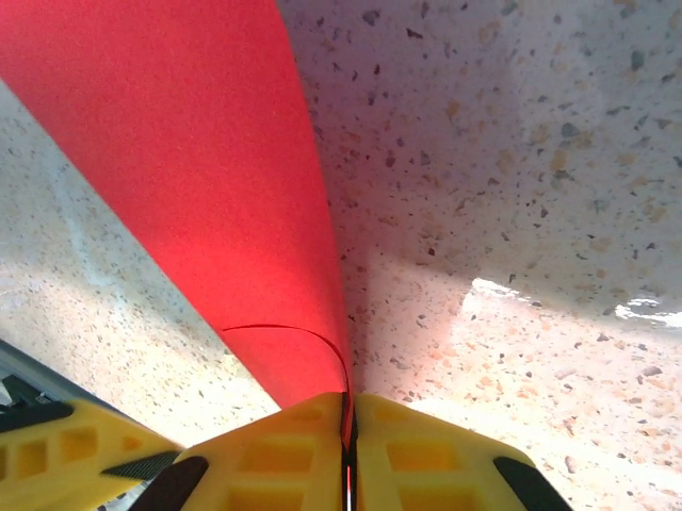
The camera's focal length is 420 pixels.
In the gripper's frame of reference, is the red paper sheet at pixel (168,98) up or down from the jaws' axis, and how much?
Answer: up 6.2 cm
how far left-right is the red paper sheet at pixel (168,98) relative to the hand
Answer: left 4.8 cm
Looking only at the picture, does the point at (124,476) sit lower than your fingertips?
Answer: yes
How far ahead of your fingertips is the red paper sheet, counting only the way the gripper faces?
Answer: approx. 5.0 cm
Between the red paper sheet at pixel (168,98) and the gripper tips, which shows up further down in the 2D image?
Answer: the gripper tips
